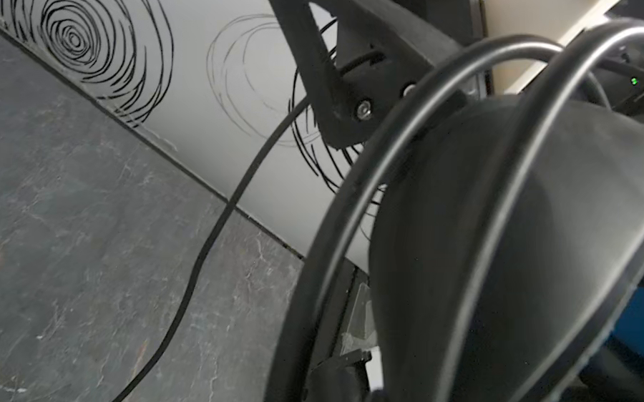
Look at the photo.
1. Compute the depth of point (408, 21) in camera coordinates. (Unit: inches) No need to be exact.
6 inches
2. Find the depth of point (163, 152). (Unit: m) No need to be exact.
0.78 meters
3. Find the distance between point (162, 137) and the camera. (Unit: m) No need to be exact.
0.84 meters
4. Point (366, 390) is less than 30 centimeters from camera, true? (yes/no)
No
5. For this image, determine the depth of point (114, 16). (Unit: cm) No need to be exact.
75 centimeters
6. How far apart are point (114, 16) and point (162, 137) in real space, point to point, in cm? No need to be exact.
19 centimeters
